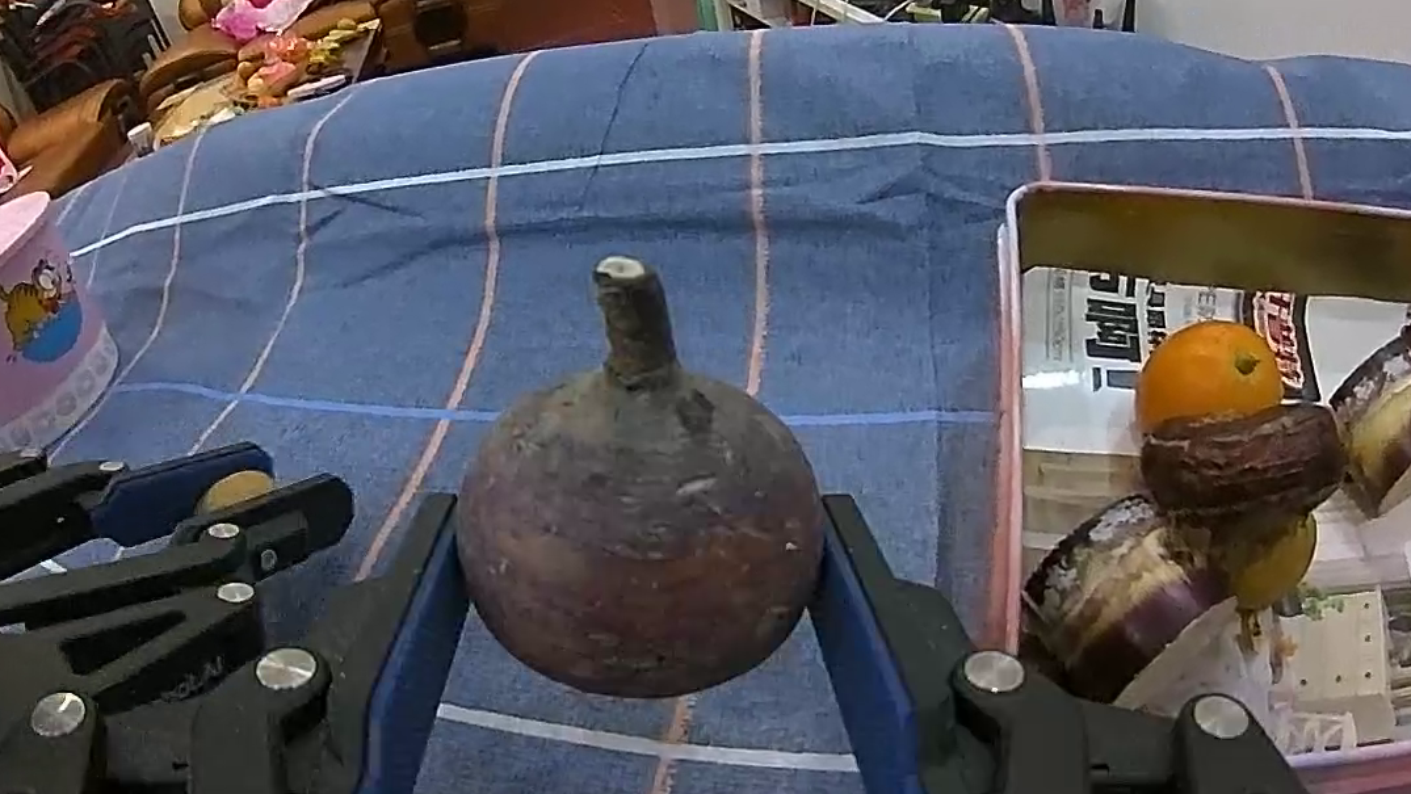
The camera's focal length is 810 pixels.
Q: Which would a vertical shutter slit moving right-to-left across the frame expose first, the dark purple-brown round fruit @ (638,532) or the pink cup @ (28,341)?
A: The dark purple-brown round fruit
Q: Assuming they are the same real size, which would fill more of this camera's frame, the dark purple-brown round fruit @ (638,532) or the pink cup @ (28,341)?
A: The dark purple-brown round fruit
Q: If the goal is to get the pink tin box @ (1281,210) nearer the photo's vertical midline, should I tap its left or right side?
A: Right
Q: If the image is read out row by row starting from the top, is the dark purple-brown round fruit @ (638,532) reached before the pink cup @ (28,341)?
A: No
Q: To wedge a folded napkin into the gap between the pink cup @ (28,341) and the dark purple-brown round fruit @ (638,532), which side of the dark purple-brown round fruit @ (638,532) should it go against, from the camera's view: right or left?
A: Left
